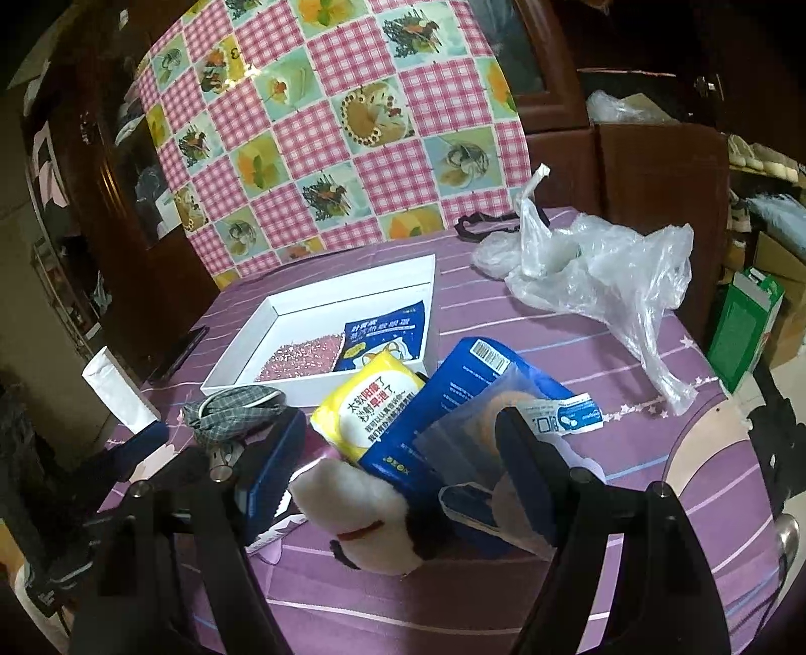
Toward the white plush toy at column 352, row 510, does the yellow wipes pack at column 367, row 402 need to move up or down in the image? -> Down.
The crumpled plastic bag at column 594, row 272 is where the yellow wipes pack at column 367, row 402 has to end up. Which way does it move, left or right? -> Right.
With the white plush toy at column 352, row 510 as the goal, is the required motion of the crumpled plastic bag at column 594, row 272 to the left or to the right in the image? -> Left.
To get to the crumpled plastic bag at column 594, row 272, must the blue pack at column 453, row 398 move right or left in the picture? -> Right.
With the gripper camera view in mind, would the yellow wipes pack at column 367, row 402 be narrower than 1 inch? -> No.
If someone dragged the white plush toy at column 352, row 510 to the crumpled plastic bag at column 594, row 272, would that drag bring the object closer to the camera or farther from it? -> Farther.
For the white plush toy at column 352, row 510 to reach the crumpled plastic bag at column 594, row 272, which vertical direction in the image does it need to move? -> Up.
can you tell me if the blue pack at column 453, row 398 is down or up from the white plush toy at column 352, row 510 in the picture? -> Up.
